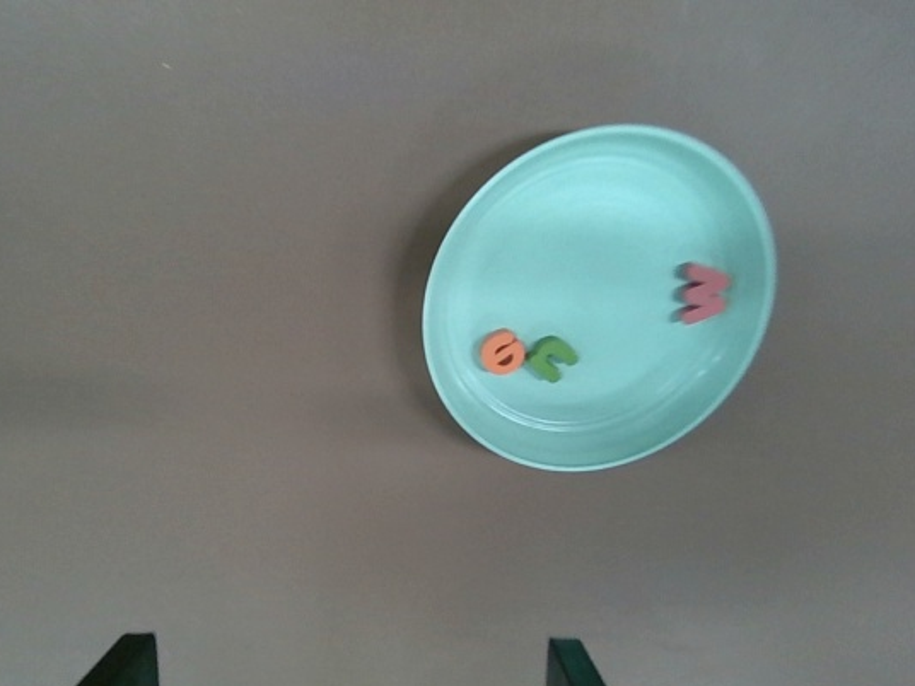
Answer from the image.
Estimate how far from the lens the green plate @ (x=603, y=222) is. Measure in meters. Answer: approx. 0.366 meters
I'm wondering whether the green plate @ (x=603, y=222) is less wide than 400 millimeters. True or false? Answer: true
